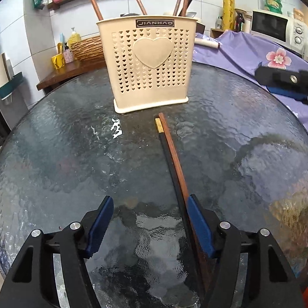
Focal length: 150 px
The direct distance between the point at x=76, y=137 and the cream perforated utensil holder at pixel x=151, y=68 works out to 151 millimetres.
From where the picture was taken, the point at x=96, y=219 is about 79 millimetres away.
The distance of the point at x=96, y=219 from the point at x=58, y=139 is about 183 millimetres.
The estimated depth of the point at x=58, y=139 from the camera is 200 millimetres.
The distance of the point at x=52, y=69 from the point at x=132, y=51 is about 943 millimetres.
